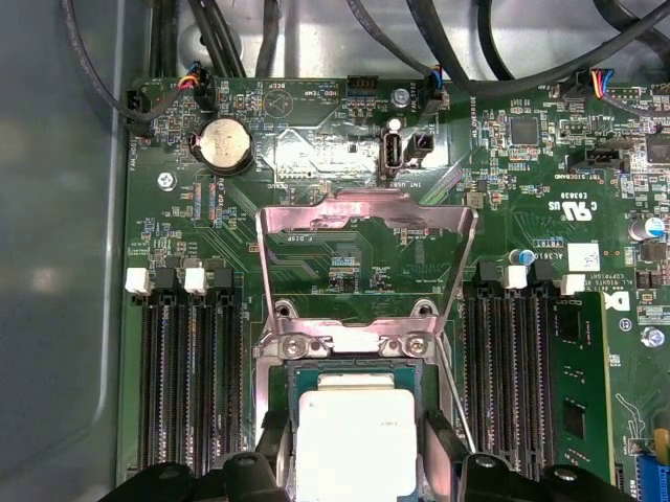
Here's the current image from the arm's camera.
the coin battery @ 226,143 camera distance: 16.1 cm
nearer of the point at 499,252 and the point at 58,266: the point at 58,266
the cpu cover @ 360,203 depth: 11.1 cm
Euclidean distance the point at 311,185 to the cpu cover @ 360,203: 6.0 cm
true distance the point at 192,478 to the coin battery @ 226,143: 11.6 cm
